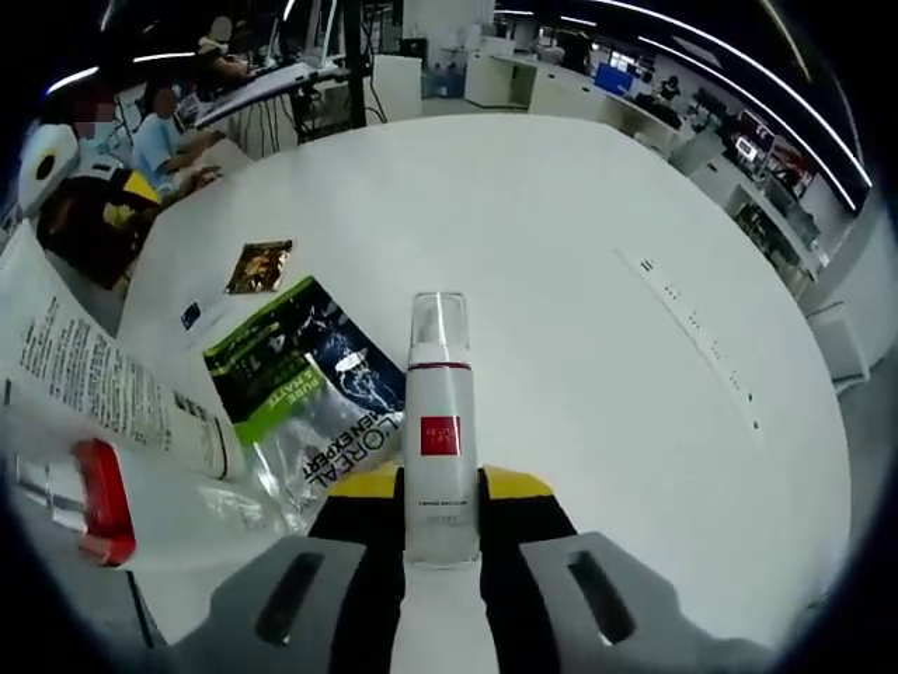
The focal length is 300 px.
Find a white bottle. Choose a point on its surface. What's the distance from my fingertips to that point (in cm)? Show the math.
Where the fingertips would meet: pixel (469, 458), depth ≈ 12.8 cm
White bottle: pixel (438, 435), depth ≈ 10.9 cm
Ahead = object depth - fingertip depth = 10.9 - 12.8 = -1.9 cm
Right of the fingertips ≈ -1.4 cm
Down from the fingertips ≈ -1.8 cm
Distance = √(ahead² + right² + down²) = √((-1.9)² + (-1.4)² + (-1.8)²) = 3.0 cm
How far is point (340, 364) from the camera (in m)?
0.189
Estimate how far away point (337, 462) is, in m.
0.155
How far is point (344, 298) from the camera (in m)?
0.221
